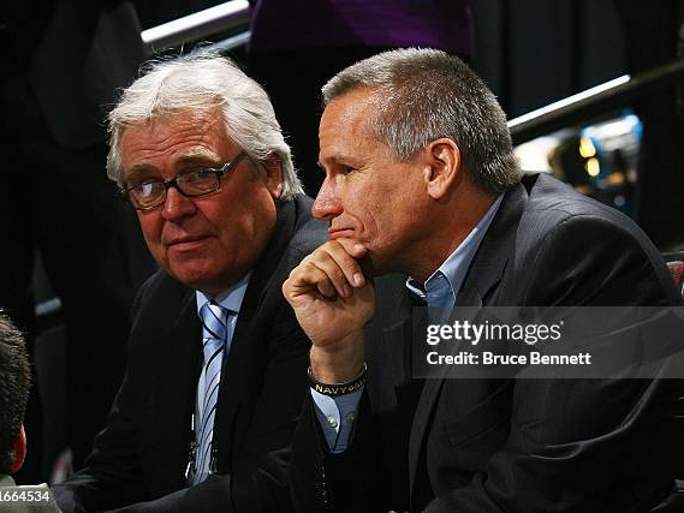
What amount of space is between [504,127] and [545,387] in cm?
59

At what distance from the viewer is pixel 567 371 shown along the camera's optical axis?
12.5 ft

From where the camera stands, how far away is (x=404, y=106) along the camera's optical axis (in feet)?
13.9

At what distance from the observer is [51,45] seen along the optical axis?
20.0 ft

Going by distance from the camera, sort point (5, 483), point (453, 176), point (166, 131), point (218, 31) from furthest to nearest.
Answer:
point (218, 31), point (166, 131), point (453, 176), point (5, 483)

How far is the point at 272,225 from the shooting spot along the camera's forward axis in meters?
5.16

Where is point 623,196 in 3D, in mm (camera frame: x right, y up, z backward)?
(811, 173, -8272)

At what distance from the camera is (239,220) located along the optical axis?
507 cm

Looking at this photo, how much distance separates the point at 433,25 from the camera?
6222 millimetres

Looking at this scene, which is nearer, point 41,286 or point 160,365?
point 160,365

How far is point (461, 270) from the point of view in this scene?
169 inches

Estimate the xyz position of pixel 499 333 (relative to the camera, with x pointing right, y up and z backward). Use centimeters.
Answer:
(22, -11, -403)

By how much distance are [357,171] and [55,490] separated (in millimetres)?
1145

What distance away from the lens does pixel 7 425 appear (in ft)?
12.0

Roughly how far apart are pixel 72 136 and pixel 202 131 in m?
1.06

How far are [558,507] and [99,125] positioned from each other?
2.50 metres

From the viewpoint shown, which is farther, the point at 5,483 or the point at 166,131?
the point at 166,131

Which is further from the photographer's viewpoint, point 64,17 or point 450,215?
point 64,17

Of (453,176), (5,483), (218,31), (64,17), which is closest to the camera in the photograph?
(5,483)

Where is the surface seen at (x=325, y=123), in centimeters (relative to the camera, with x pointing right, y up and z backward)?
(-3, 20, -439)

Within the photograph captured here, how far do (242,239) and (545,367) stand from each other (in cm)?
127

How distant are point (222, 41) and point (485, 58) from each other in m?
1.12

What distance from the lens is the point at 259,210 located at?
201 inches
